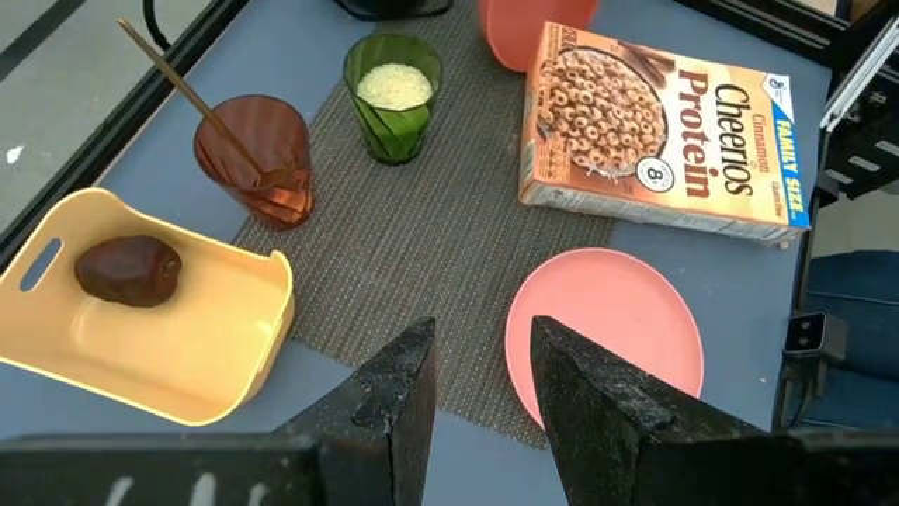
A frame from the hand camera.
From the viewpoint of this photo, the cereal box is 48.3 centimetres away.
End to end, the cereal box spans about 30.4 centimetres.
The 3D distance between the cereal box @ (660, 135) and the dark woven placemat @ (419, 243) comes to 28.2 centimetres.
